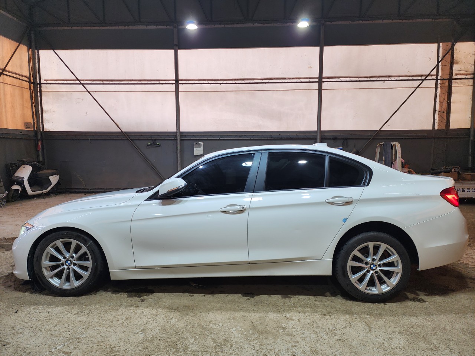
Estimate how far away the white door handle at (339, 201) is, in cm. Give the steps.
Opposite edges: (325, 202), (353, 199)
Physical span ≈ 24.5 cm
Span in pixels = √((353 - 325)² + (202 - 199)²) = 28 px
Focal length ≈ 320 px
Depth = focal length · physical span / span in pixels = 320 · 24.5 / 28 = 280.0 cm
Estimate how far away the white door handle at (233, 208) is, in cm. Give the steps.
Opposite edges: (219, 209), (246, 208)
Physical span ≈ 24.1 cm
Span in pixels = √((246 - 219)² + (209 - 208)²) = 27 px
Depth = focal length · physical span / span in pixels = 320 · 24.1 / 27 = 285.6 cm
